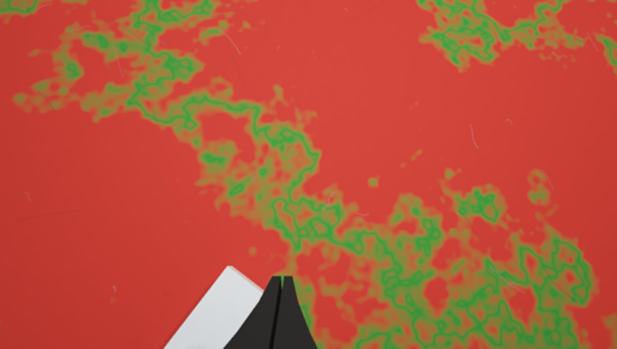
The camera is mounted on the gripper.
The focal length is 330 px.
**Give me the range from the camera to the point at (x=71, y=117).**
6.1 inches.

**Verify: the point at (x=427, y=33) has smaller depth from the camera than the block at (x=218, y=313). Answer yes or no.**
No.

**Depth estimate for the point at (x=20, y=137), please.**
Its depth is about 5.9 inches.

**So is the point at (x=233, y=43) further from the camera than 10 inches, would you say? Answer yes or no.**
No.

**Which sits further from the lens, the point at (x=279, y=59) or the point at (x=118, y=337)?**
The point at (x=279, y=59) lies farther out.

